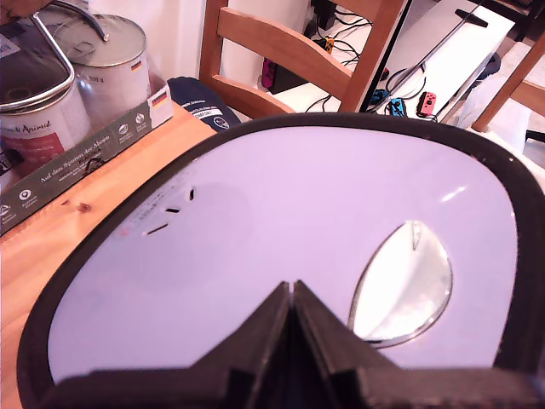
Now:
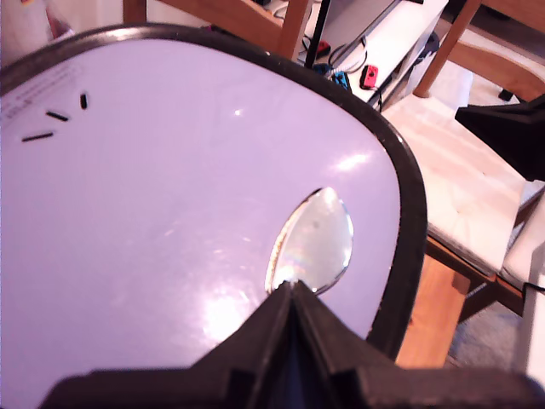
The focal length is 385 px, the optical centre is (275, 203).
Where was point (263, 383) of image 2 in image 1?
on the gripper
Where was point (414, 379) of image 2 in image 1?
on the gripper
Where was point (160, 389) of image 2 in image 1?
on the gripper
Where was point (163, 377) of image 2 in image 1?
on the gripper
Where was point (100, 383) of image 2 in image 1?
on the gripper
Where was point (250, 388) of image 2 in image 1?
on the gripper
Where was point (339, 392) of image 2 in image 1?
on the gripper
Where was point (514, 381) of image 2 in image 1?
on the gripper
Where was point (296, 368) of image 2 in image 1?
on the gripper
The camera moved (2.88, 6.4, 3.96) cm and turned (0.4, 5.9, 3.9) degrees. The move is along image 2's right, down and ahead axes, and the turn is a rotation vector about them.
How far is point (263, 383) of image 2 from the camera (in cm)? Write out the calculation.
Match in image 1: it moves with the camera, so can't triangulate
Depth by eye ≈ 8.1 cm
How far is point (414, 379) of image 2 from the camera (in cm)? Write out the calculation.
Match in image 1: it moves with the camera, so can't triangulate
Depth by eye ≈ 5.5 cm
